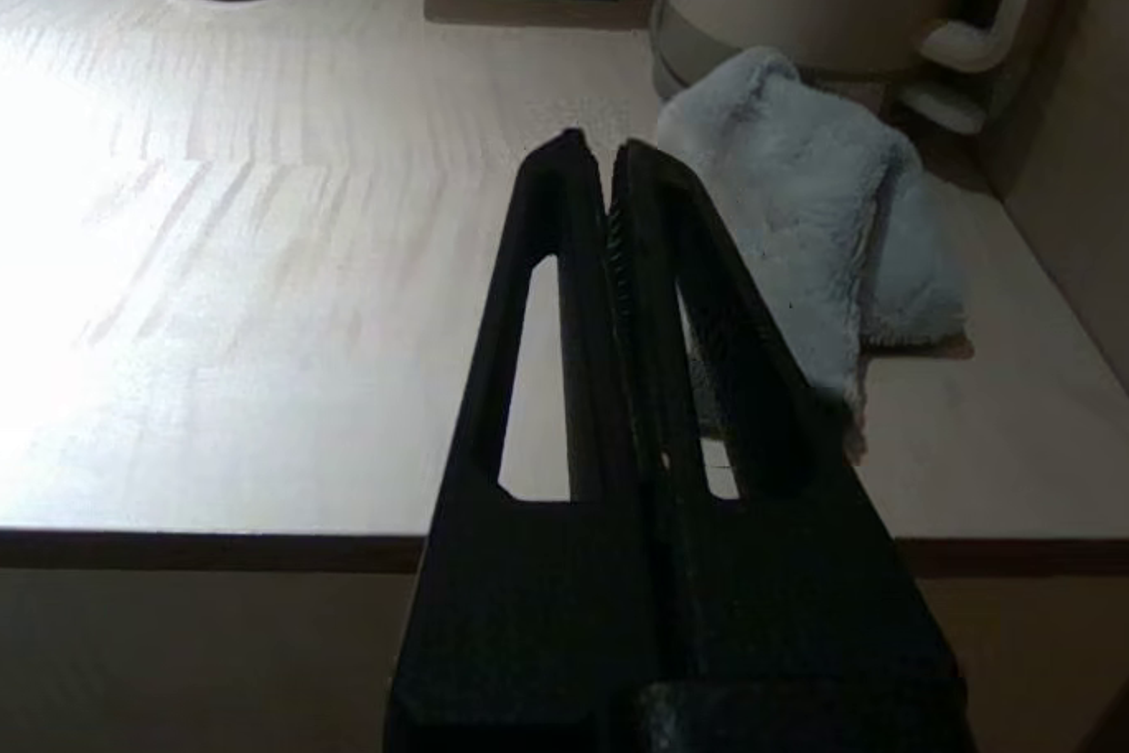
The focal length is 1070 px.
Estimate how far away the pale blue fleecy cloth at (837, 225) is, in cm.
40.6
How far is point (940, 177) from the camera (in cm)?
49.7
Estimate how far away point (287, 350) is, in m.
0.387
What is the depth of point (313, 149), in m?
0.496
